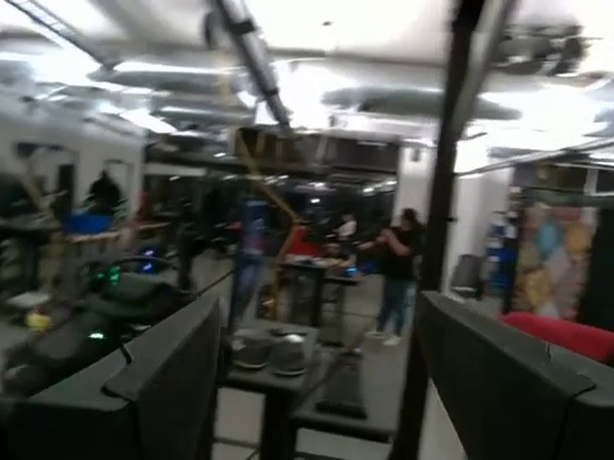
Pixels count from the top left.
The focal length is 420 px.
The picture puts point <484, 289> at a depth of 16.4ft.
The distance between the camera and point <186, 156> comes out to 16.7ft.
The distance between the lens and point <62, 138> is 15.9ft.
